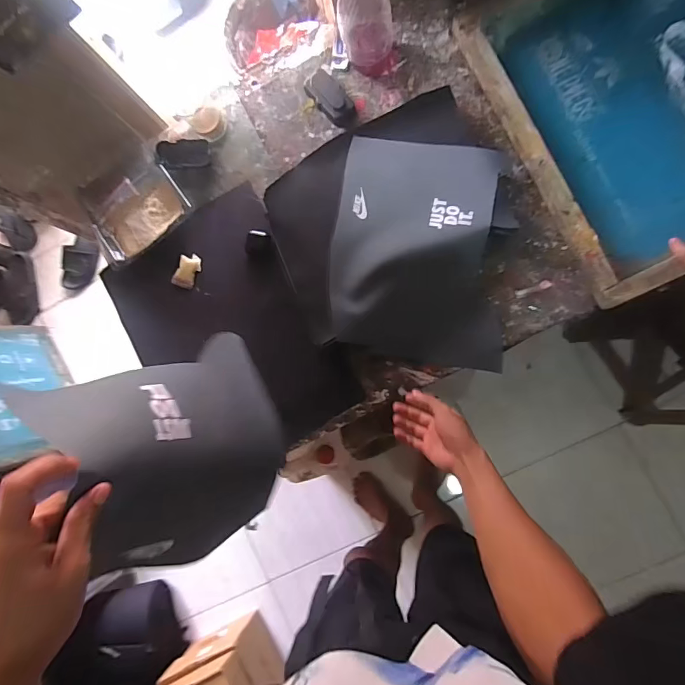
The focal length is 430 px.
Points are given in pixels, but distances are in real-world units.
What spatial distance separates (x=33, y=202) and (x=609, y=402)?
1468 mm

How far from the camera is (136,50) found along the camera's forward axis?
4.935ft

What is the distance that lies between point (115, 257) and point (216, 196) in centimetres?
21.0

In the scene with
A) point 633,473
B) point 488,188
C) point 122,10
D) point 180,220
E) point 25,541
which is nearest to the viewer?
point 25,541

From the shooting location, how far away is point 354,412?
29.19 inches

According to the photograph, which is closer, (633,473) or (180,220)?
(180,220)

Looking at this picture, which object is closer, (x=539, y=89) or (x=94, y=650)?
(x=539, y=89)

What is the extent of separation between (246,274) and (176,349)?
0.187 m

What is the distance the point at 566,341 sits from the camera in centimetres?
119.6

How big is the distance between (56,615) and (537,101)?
884mm

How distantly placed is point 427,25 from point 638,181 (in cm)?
45.0

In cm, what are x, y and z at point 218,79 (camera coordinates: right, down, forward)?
(-48.1, -102.3, 165.9)

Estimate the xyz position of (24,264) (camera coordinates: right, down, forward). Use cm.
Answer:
(-109.9, -27.1, 147.4)

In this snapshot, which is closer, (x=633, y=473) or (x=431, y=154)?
(x=431, y=154)

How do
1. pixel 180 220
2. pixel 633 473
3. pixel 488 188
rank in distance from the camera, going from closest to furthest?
pixel 488 188 → pixel 180 220 → pixel 633 473

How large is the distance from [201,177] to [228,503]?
1.843ft

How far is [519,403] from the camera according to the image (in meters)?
1.208

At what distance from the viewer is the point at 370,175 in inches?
28.36

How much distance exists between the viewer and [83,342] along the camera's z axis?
4.908ft

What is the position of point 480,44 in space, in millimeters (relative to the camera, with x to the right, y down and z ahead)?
(227, -489, 700)

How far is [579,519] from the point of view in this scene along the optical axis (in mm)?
1106

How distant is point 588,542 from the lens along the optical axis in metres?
1.087

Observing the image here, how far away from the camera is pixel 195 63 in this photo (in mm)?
1615
